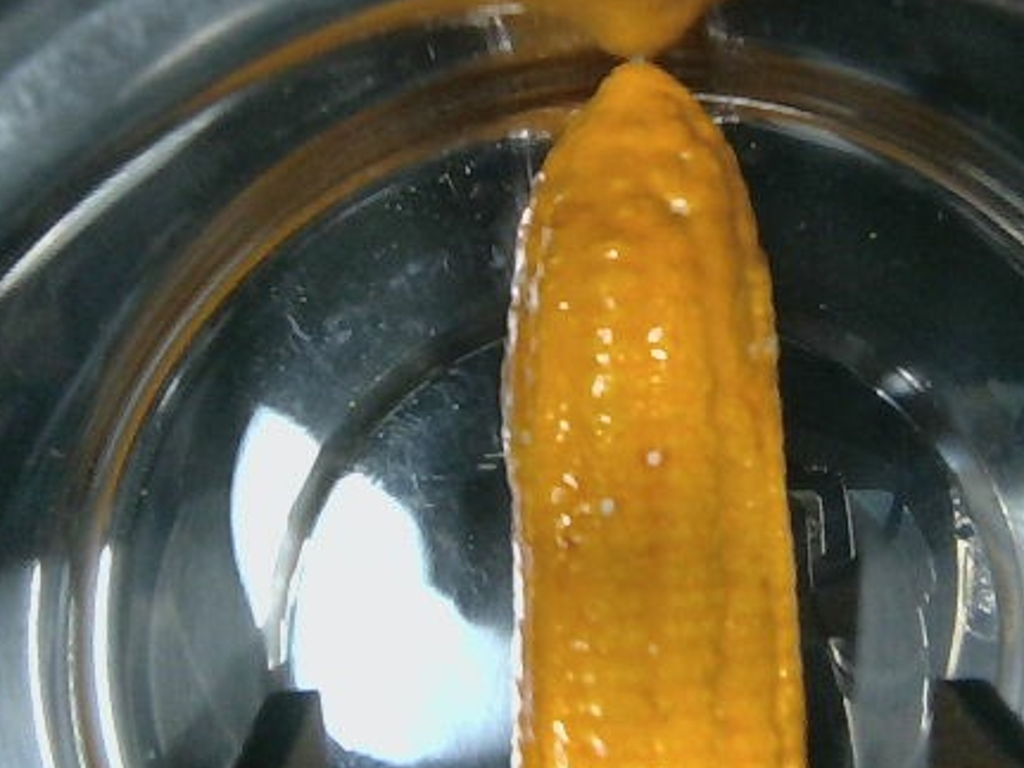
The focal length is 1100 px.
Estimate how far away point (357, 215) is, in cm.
18.4
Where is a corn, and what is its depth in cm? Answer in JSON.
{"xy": [654, 464], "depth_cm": 15.1}
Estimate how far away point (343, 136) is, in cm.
16.5
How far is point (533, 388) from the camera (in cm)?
15.6
